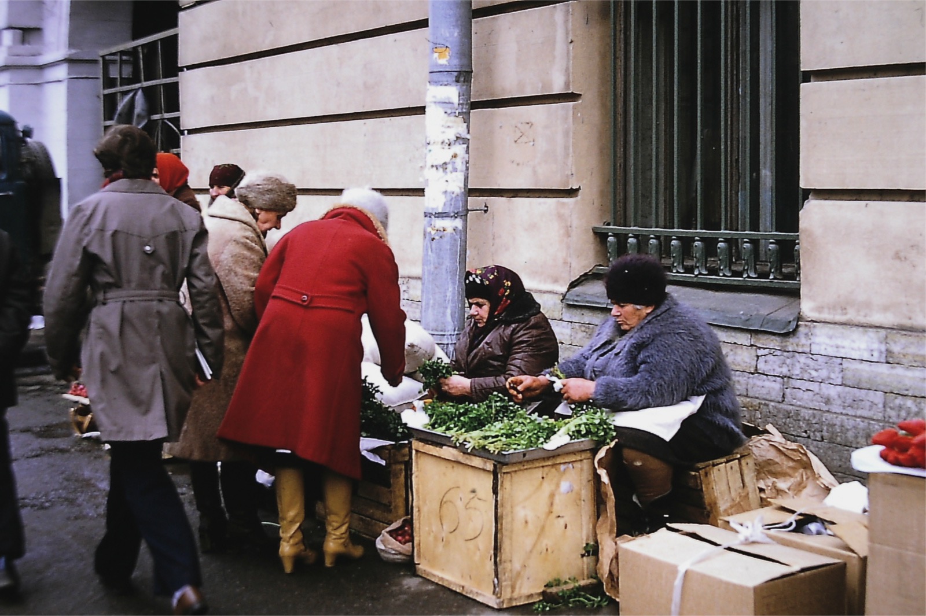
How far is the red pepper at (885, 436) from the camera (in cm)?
344.7
